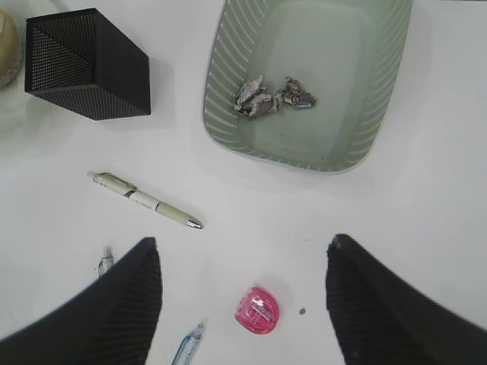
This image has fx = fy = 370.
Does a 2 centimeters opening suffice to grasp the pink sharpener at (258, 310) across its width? nope
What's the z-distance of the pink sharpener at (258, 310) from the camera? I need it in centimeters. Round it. 37 centimeters
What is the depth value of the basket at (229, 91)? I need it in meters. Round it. 0.38 meters
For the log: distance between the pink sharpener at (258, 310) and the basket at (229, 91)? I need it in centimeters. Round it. 22 centimeters
